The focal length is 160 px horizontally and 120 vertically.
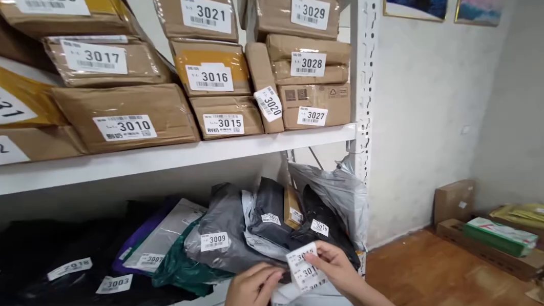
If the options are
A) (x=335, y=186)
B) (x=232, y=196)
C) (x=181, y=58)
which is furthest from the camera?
(x=232, y=196)

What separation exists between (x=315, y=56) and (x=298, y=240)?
0.53m

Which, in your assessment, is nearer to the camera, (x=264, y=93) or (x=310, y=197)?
(x=264, y=93)

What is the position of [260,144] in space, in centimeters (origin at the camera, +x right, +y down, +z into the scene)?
(-2.1, -2.0, 30.9)

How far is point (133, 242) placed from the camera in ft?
1.50

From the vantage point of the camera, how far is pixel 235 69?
0.865 ft

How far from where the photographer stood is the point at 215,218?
1.349 feet

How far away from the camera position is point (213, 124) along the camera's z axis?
269mm

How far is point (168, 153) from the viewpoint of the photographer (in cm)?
27.0

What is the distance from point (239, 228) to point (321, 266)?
238 millimetres

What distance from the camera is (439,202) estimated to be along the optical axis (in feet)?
5.23

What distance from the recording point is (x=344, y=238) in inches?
19.70

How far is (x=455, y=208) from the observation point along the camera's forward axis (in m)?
1.74

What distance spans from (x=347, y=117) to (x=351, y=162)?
6.25 inches

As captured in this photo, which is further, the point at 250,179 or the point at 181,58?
the point at 250,179

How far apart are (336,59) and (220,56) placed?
18.2 centimetres

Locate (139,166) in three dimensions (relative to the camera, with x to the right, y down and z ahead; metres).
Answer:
(-0.206, 0.029, 0.266)

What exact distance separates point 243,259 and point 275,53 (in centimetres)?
53.7

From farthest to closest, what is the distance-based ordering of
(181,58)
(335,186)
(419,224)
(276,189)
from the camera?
1. (419,224)
2. (276,189)
3. (335,186)
4. (181,58)

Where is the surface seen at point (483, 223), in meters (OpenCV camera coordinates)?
(2.027, 0.881, 1.298)

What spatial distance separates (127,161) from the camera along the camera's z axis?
262 millimetres

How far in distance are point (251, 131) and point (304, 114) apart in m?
0.10

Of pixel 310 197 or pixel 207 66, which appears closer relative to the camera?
pixel 207 66
